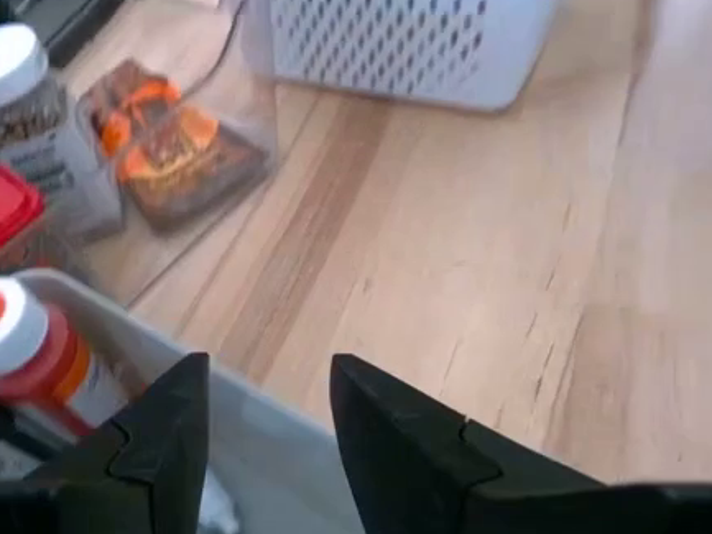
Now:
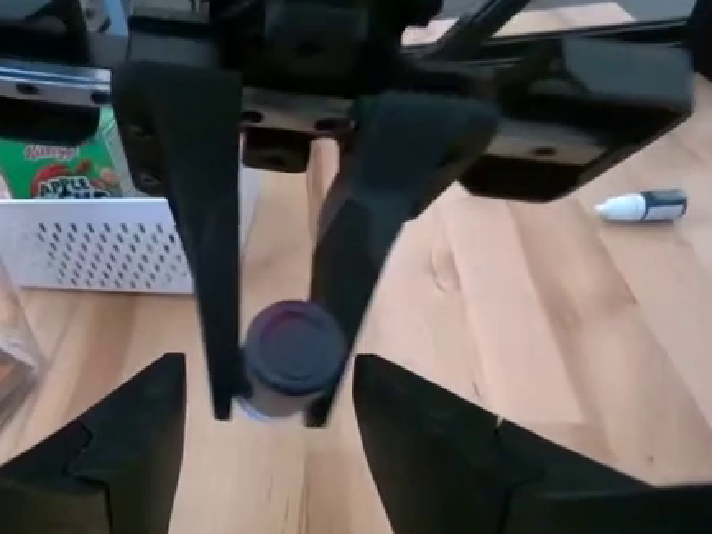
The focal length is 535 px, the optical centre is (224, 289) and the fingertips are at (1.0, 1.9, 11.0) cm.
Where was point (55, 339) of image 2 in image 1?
[293, 133]
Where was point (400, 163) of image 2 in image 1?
out of view
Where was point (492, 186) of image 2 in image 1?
out of view
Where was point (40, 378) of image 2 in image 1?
[273, 170]
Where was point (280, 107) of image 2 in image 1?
out of view
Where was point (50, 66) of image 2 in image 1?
out of view
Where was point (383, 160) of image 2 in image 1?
out of view
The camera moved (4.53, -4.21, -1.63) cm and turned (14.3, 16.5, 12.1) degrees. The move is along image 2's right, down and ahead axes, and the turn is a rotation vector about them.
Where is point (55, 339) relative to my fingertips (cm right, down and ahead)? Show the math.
Same point in image 1: (293, 133)
Lens distortion: small
Corrected for the turn = (293, 133) rotated by (-14.3, -16.5, -12.1) degrees = (119, 275)
Shift in x = 119 - 55 = 64 px
Pixels from centre = 119 - 224 = -105 px
Depth = (focal length * move right - pixels from centre * move ahead) / shift = (535 * 4.53 - (-105) * (-1.63)) / 64 = (2423.55 - 171.15) / 64 = 2252.4 / 64 = 35.2 cm
Right of the camera = (x - centre x) * depth / focal length = (55 - 224) * 35.2 / 535 = -11.1 cm
Down from the camera = (y - centre y) * depth / focal length = (339 - 289) * 35.2 / 535 = 3.3 cm
Offset = (right, down, depth) - fingertips = (-11.1, 3.3, 35.2) - (1.0, 1.9, 11.0) = (-12.1, 1.4, 24.2) cm
Between the fingers? no
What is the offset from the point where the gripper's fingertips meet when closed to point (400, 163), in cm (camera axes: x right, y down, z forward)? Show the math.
Same point in image 1: out of view, so can't triangulate
Depth by eye ≈ 12.4 cm
Right of the camera = (x - centre x) * depth / focal length = (400 - 224) * 12.4 / 535 = 4.1 cm
Down from the camera = (y - centre y) * depth / focal length = (163 - 289) * 12.4 / 535 = -2.9 cm
Offset = (right, down, depth) - fingertips = (4.1, -2.9, 12.4) - (1.0, 1.9, 11.0) = (3.1, -4.8, 1.4) cm
Between the fingers? no
